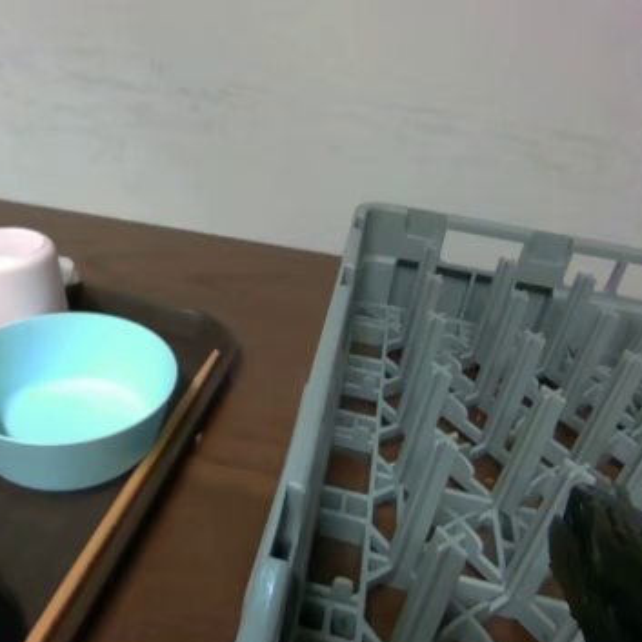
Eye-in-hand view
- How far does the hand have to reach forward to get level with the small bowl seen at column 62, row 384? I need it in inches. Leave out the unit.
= 9.8
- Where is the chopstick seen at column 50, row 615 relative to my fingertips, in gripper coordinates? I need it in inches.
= left 3.4; down 5.4; forward 3.8
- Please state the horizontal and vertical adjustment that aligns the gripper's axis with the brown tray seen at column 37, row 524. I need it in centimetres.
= left 10.7; down 13.4
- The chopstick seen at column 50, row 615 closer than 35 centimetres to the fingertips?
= yep
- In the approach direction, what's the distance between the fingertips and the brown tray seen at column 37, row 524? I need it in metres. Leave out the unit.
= 0.145
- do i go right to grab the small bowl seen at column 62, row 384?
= nope
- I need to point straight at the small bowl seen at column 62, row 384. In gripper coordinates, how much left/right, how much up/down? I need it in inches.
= left 4.9; down 4.6
